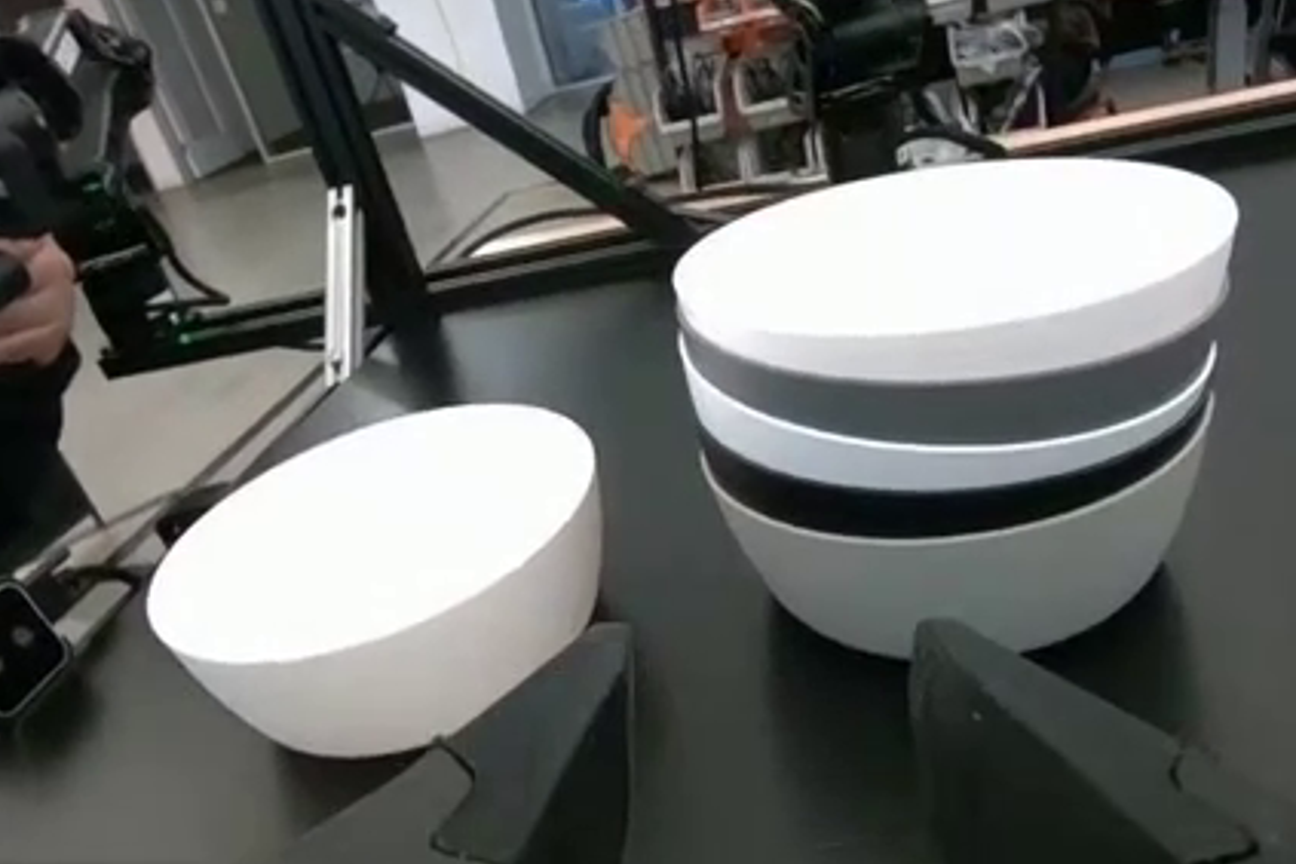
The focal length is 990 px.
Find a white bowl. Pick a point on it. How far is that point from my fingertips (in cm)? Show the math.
Where the fingertips would meet: pixel (773, 660), depth ≈ 10.9 cm
White bowl: pixel (375, 589), depth ≈ 39.8 cm
Forward = object depth - fingertip depth = 39.8 - 10.9 = 28.9 cm
Right of the fingertips ≈ -13.2 cm
Down from the fingertips ≈ 2.1 cm
Straight-line distance = √(forward² + right² + down²) = √(28.9² + (-13.2)² + 2.1²) = 31.8 cm
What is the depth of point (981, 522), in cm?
25.0
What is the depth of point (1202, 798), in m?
0.07
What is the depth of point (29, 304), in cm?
48.7
